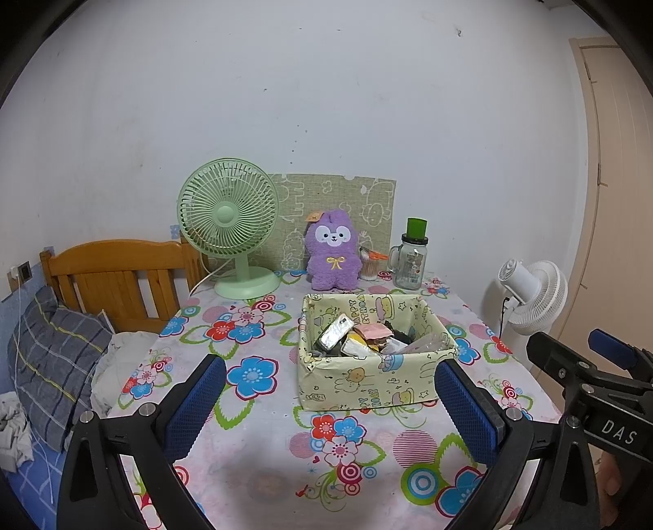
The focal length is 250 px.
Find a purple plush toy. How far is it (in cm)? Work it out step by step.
Location: (333, 255)
Edges: (308, 253), (358, 248)
Apparent span = sqrt((358 - 308)^2 + (253 - 248)^2) = 50 px
Real span ≈ 12.9 cm
Depth = focal length * real span / apparent span = 250 * 12.9 / 50 = 64.5 cm
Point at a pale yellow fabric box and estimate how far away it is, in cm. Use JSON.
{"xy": [369, 387], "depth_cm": 27.8}
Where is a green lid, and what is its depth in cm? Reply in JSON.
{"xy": [417, 228], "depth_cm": 59.5}
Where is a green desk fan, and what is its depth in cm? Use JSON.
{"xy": [229, 224], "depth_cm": 45.8}
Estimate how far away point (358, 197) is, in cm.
68.3
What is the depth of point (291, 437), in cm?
26.2
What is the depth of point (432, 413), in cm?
29.4
